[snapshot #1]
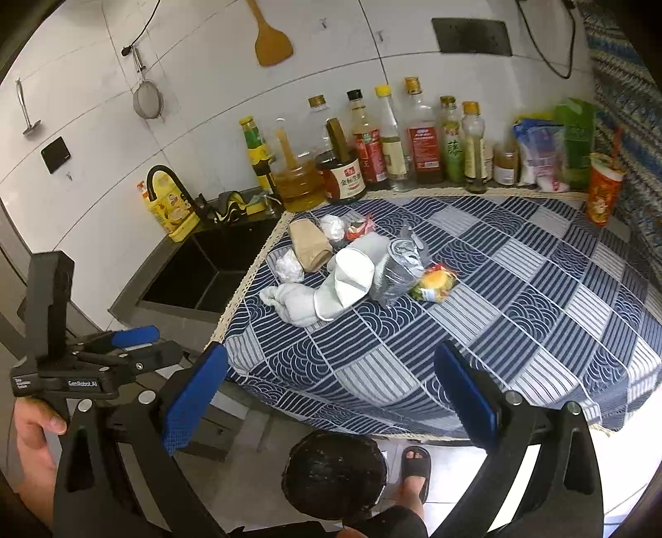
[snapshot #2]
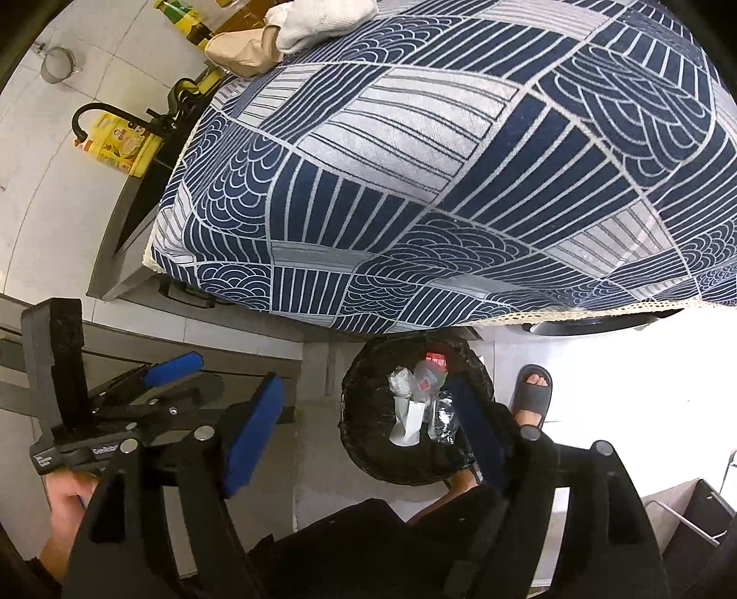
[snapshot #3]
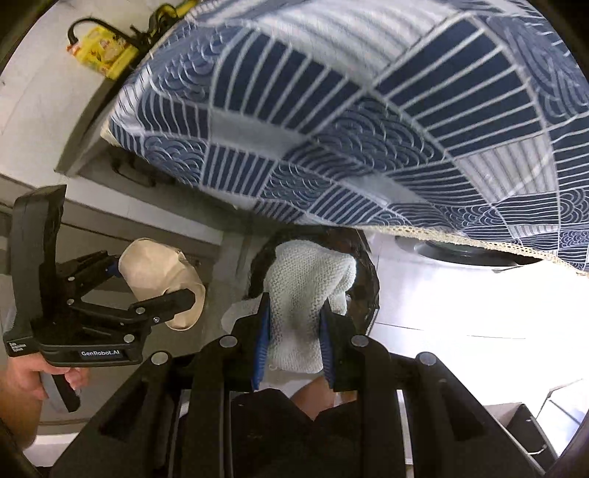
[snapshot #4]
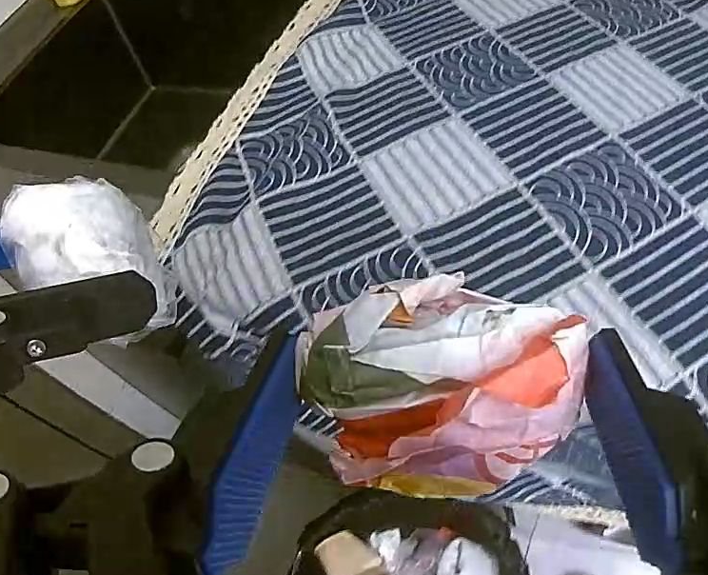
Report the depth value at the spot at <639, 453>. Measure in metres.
0.081 m
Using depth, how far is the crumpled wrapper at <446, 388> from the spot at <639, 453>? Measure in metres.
0.036 m
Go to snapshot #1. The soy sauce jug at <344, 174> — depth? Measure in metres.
0.516 m
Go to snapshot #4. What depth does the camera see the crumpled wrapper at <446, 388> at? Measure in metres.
0.103 m
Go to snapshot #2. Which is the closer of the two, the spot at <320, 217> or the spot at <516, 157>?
the spot at <516, 157>
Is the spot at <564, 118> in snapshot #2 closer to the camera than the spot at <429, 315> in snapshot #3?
yes
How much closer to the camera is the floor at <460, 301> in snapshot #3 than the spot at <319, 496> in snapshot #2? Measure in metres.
0.313 m
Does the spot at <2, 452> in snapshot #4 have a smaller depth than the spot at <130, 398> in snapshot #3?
no
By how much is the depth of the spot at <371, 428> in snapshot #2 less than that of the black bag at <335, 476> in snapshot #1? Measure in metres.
0.069 m
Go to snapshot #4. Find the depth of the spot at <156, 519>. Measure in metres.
0.074 m
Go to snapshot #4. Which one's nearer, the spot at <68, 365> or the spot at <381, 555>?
the spot at <381, 555>
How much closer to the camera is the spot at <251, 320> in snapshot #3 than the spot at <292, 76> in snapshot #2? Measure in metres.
0.075 m
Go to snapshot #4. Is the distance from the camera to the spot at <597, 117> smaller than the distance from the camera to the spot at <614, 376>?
no
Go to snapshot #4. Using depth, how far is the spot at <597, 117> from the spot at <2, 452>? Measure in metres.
0.976 m
